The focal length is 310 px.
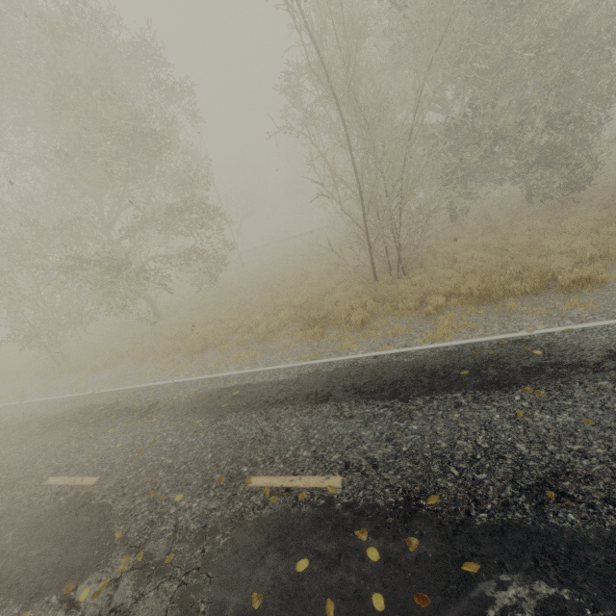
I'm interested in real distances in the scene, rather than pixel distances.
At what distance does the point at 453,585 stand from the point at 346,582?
106cm

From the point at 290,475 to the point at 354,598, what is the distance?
5.95ft

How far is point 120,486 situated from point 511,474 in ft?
20.8

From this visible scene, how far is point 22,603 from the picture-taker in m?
4.15

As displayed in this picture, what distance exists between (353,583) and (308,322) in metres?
7.77

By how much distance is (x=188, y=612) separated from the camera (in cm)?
343

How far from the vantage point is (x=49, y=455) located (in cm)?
746

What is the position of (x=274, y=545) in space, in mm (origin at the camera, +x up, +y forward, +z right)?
(-2938, 3814, -411)

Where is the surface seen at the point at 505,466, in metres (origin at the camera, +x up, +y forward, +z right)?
(-1.97, 3.84, 2.47)

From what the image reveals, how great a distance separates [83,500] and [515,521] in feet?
22.5

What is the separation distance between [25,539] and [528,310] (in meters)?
11.0

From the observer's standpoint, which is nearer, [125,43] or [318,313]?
[318,313]

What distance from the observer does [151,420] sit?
761 centimetres

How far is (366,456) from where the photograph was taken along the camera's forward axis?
4.62 metres

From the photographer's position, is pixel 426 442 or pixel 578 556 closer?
pixel 578 556

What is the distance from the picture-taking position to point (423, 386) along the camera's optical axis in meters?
5.74

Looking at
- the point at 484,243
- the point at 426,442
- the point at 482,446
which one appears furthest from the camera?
the point at 484,243

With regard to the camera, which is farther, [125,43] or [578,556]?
[125,43]

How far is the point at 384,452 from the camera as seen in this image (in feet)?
15.0

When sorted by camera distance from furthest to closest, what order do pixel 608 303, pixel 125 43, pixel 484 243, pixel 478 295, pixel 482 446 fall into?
pixel 125 43
pixel 484 243
pixel 478 295
pixel 608 303
pixel 482 446

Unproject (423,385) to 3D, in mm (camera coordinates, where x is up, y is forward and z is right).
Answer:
(-1451, 5770, 2173)

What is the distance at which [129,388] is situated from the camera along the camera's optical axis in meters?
10.2

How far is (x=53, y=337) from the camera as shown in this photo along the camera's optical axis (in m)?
15.5
